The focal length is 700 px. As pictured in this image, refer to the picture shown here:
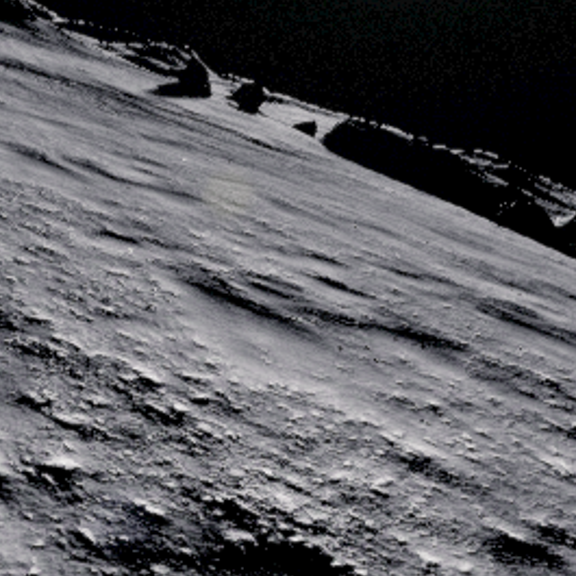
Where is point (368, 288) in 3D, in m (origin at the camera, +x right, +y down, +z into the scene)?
(0.78, 0.02, 7.48)

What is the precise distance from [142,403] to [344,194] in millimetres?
12223

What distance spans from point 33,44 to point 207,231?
80.7ft

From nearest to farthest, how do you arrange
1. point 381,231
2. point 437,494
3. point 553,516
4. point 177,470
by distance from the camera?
point 177,470 → point 437,494 → point 553,516 → point 381,231

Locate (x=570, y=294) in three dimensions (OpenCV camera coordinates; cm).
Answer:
(442, 16, 1206)

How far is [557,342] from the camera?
7.99 metres

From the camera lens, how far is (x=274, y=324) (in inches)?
204

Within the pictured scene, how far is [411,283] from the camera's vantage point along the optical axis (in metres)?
8.44

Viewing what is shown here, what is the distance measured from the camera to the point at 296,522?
2742 millimetres

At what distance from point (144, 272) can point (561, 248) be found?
26.0m

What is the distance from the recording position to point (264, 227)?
8796 millimetres

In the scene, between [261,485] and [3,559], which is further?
[261,485]

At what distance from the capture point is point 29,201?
20.1 ft

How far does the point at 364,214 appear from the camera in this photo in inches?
516

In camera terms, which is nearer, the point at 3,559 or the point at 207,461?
the point at 3,559

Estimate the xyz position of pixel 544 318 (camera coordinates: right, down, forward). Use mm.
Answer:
(3059, 414, 9129)

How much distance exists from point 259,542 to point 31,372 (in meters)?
1.34

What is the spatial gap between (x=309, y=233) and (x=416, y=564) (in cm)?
683

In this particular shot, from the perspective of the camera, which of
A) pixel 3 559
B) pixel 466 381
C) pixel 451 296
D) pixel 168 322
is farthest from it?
pixel 451 296

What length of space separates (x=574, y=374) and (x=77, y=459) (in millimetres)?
5462

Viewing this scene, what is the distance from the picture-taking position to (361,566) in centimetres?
263

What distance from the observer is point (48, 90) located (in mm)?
16256

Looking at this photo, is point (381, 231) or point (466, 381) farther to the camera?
point (381, 231)
